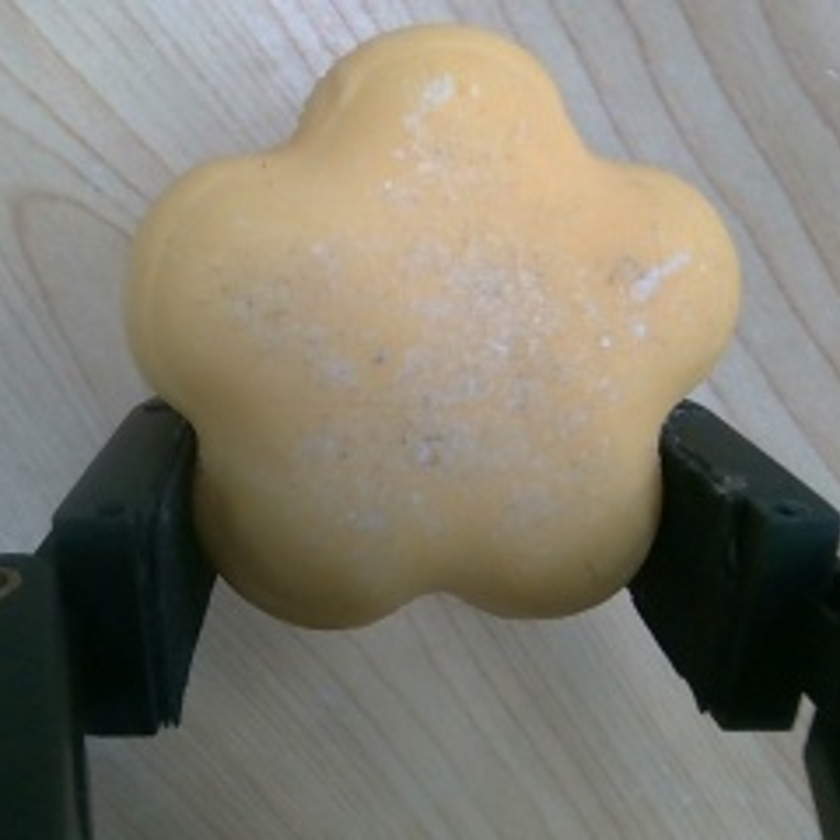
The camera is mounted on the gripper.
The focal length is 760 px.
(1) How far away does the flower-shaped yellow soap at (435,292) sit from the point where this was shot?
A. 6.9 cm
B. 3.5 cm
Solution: A.
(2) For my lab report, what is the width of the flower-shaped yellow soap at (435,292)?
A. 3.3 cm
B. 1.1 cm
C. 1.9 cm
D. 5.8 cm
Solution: D.
